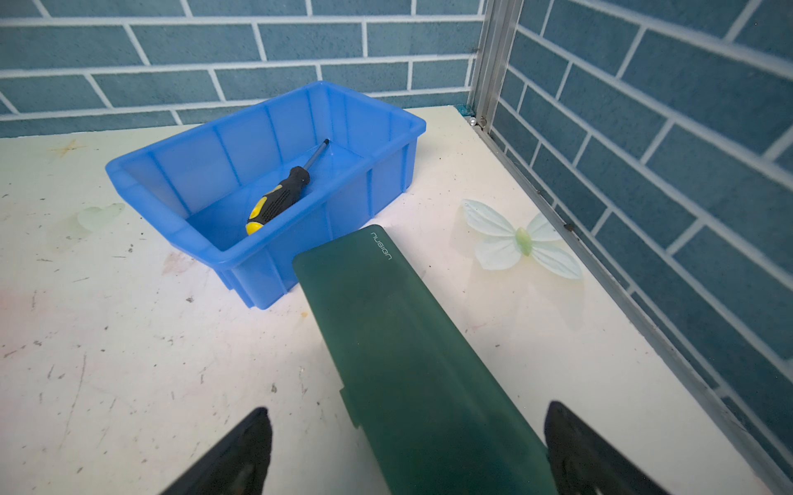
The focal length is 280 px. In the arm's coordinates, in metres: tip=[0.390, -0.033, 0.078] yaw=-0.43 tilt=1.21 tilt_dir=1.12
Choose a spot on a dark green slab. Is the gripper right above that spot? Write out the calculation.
Dark green slab: pixel (452, 439)
Spot straight below the gripper: (395, 444)
Gap right in the image ~ 0.029 m
Gap up in the image ~ 0.002 m
Image right, in the arm's axes = (cos(yaw), sin(yaw)) = (cos(-0.43), sin(-0.43)) = (0.909, -0.417)
Image up, in the arm's axes = (-sin(yaw), cos(yaw)) = (0.417, 0.909)
Move = gap right * image right + gap up * image up = 0.029 * (0.909, -0.417) + 0.002 * (0.417, 0.909) = (0.027, -0.010) m
Goal = tip + move = (0.390, -0.033) + (0.027, -0.010) = (0.417, -0.043) m
Distance to move = sqrt(0.027**2 + (-0.010)**2) = 0.029 m
Lined up (within 0.02 m)? 0.029 >= 0.02, so no
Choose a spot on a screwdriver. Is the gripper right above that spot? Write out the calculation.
Screwdriver: pixel (287, 191)
Spot straight below the gripper: (395, 444)
Gap right in the image ~ -0.095 m
Gap up in the image ~ 0.172 m
Image right, in the arm's axes = (cos(yaw), sin(yaw)) = (cos(-0.43), sin(-0.43)) = (0.909, -0.417)
Image up, in the arm's axes = (-sin(yaw), cos(yaw)) = (0.417, 0.909)
Move = gap right * image right + gap up * image up = -0.095 * (0.909, -0.417) + 0.172 * (0.417, 0.909) = (-0.015, 0.196) m
Goal = tip + move = (0.390, -0.033) + (-0.015, 0.196) = (0.375, 0.163) m
Distance to move = sqrt((-0.015)**2 + 0.196**2) = 0.197 m
Lined up (within 0.02 m)? 0.197 >= 0.02, so no
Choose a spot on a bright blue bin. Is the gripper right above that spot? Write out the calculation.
Bright blue bin: pixel (194, 182)
Spot straight below the gripper: (395, 444)
Gap right in the image ~ -0.173 m
Gap up in the image ~ 0.173 m
Image right, in the arm's axes = (cos(yaw), sin(yaw)) = (cos(-0.43), sin(-0.43)) = (0.909, -0.417)
Image up, in the arm's axes = (-sin(yaw), cos(yaw)) = (0.417, 0.909)
Move = gap right * image right + gap up * image up = -0.173 * (0.909, -0.417) + 0.173 * (0.417, 0.909) = (-0.085, 0.229) m
Goal = tip + move = (0.390, -0.033) + (-0.085, 0.229) = (0.305, 0.196) m
Distance to move = sqrt((-0.085)**2 + 0.229**2) = 0.244 m
Lined up (within 0.02 m)? 0.244 >= 0.02, so no
